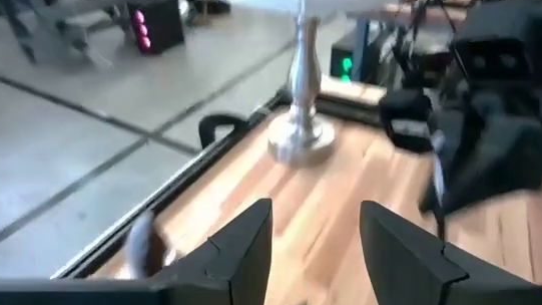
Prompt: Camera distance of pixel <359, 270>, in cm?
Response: 41 centimetres.

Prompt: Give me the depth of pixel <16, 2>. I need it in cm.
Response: 288 centimetres.

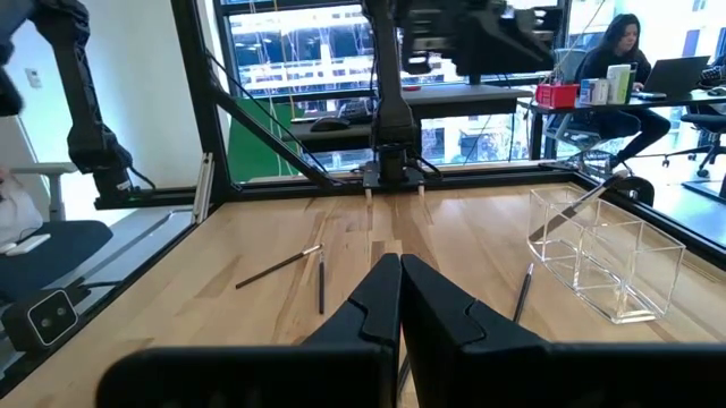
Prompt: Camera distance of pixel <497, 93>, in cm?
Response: 114 centimetres.

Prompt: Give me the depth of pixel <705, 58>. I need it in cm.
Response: 234 centimetres.

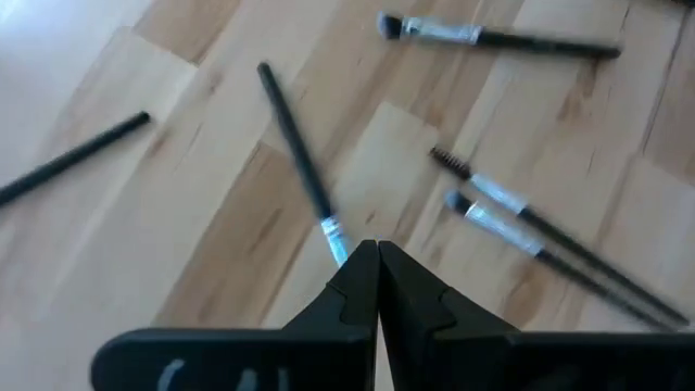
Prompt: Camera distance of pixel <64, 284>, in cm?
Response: 16 centimetres.

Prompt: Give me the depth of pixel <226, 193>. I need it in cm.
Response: 17 centimetres.

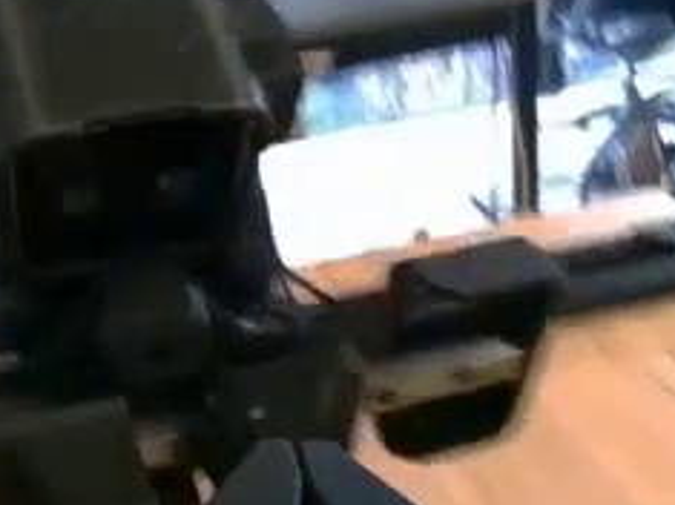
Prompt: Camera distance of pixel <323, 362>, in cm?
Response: 18 centimetres.

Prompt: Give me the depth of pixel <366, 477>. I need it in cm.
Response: 9 centimetres.

